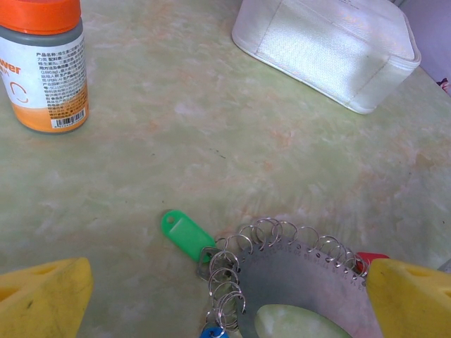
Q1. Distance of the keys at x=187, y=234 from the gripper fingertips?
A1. 12.1cm away.

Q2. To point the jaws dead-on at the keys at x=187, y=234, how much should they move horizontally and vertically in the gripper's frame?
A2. Move 3.2cm left and 7.4cm down.

